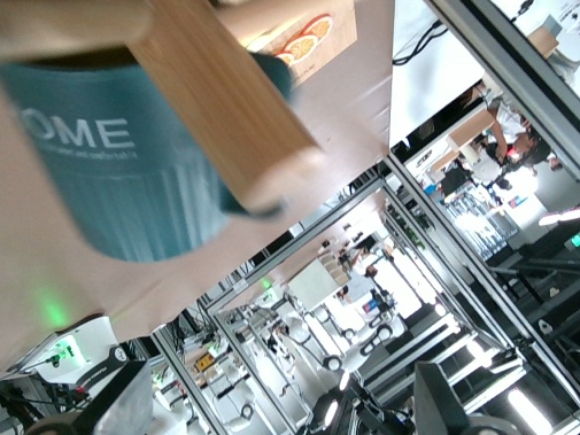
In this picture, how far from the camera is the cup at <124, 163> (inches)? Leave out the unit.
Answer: 5.8
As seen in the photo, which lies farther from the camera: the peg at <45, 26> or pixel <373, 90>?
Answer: pixel <373, 90>
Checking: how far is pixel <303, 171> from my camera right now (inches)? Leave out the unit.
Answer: 4.2
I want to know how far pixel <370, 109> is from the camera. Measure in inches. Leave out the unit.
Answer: 44.6
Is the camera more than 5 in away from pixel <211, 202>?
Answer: Yes
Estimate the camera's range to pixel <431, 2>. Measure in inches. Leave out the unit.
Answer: 20.5
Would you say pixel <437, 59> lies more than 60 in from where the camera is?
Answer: No
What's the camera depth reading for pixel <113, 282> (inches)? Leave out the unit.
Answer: 40.2
